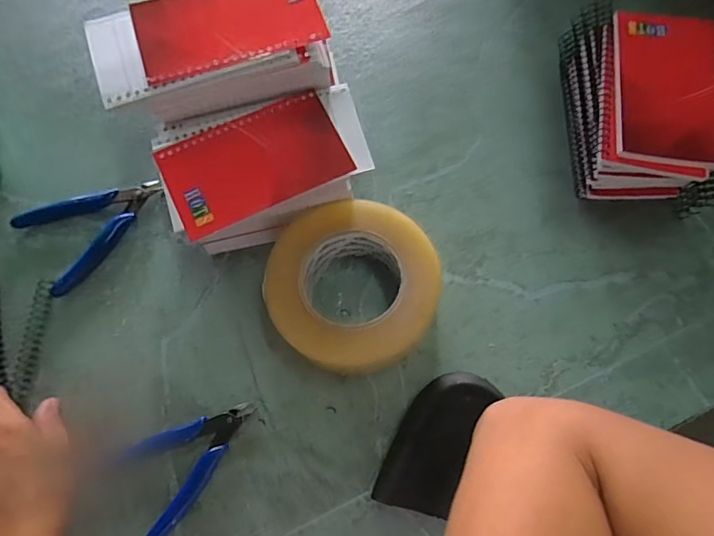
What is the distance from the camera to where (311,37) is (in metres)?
0.358

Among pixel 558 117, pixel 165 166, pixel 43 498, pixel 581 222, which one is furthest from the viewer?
pixel 558 117

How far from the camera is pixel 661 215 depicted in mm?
399

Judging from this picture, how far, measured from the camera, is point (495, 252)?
405 millimetres

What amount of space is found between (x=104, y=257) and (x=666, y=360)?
0.486 m

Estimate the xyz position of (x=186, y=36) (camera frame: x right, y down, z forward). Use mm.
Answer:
(-120, -164, 365)

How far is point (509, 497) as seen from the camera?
16.2 cm

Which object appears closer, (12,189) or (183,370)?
(183,370)

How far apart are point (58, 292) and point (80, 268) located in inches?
1.02

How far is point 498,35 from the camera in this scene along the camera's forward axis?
1.610 feet

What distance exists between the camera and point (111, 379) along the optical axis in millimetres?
392

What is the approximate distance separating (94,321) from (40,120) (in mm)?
213

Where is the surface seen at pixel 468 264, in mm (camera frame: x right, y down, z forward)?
(99, -2, 404)

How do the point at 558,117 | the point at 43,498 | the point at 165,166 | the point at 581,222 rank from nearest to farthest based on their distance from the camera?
1. the point at 43,498
2. the point at 165,166
3. the point at 581,222
4. the point at 558,117

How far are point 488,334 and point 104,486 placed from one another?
321 millimetres

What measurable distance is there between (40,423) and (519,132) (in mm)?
462

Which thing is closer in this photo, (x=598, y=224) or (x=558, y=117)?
(x=598, y=224)

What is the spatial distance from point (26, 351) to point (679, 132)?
0.537 metres

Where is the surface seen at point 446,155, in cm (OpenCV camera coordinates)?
(8.5, -10.2, 43.8)

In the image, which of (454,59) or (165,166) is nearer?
(165,166)

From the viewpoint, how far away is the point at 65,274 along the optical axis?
0.427 metres

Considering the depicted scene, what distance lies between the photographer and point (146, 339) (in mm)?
404

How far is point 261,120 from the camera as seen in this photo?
375 mm
